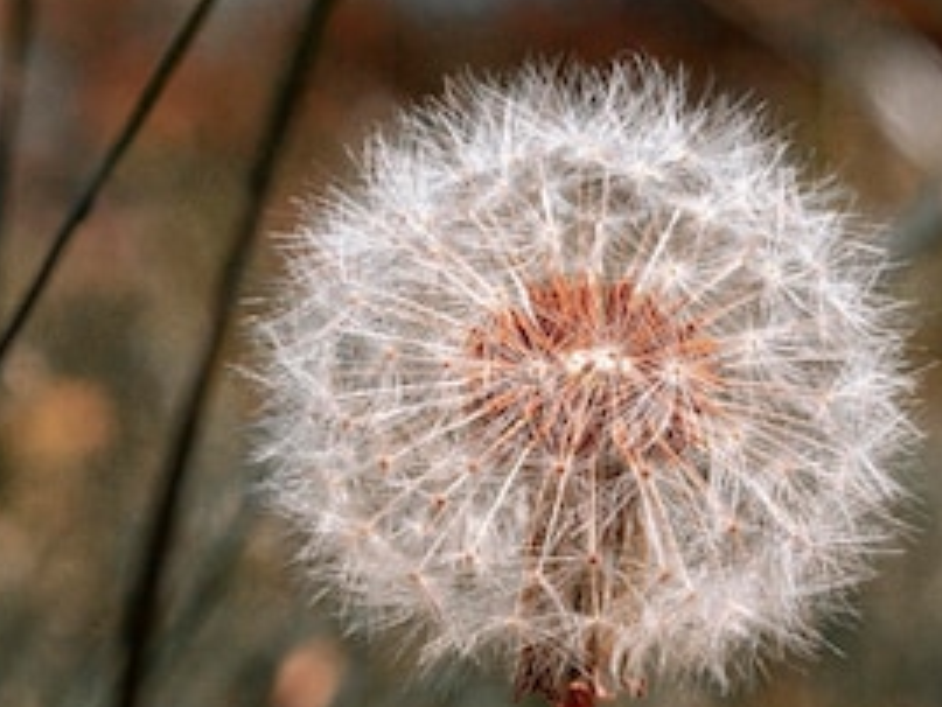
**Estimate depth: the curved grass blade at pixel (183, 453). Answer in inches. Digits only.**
13.3

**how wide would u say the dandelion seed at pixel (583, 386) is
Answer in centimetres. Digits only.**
4.4

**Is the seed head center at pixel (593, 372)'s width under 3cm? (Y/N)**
Y

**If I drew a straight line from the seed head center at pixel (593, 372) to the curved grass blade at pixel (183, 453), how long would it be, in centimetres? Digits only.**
7.8

